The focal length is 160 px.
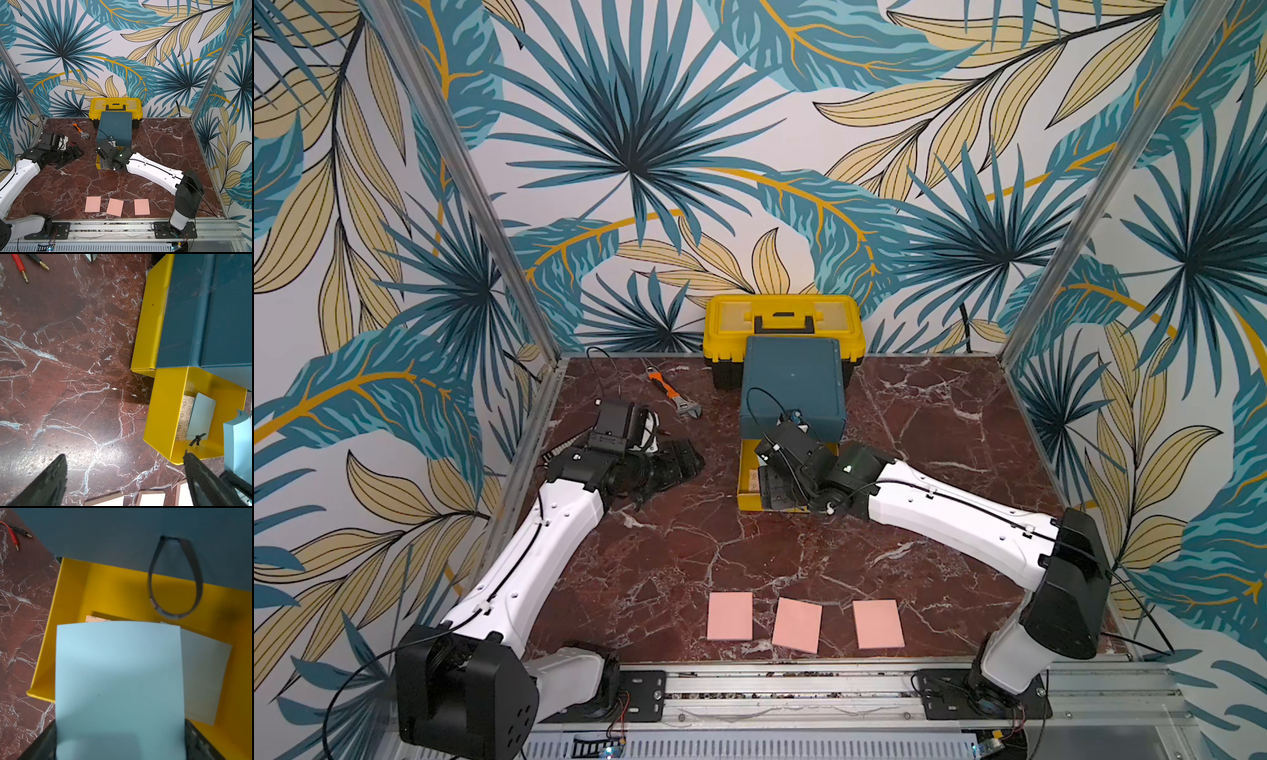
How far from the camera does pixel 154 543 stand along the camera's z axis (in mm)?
88

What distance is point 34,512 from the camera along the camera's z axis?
0.086 metres

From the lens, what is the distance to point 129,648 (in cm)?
8.5

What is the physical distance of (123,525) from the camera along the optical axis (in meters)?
0.081

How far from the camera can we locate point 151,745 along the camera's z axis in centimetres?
7.6

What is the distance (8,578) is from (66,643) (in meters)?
0.317

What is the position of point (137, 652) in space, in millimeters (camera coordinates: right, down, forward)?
(6, 9, 85)

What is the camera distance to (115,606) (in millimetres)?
195

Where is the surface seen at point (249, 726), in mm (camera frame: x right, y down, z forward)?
(95, 66, 123)

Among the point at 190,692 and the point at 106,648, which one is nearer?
the point at 106,648

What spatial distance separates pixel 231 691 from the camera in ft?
0.502

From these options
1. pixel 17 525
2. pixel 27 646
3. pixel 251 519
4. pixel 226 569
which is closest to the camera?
pixel 251 519

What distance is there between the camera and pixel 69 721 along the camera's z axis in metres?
0.081

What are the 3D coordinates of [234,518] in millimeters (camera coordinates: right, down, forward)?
(43, -43, 65)

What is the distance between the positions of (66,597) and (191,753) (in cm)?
15.4

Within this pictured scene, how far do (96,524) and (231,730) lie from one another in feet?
0.596

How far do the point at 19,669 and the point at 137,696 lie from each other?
28.2 centimetres

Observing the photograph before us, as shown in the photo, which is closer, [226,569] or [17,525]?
[226,569]

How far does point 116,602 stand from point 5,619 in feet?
0.798

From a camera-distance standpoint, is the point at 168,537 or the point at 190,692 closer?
the point at 168,537

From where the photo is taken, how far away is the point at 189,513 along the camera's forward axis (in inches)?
2.65

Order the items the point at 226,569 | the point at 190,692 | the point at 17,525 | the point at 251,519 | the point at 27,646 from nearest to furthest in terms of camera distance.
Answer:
the point at 251,519, the point at 226,569, the point at 190,692, the point at 27,646, the point at 17,525

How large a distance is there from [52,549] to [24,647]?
22.6cm
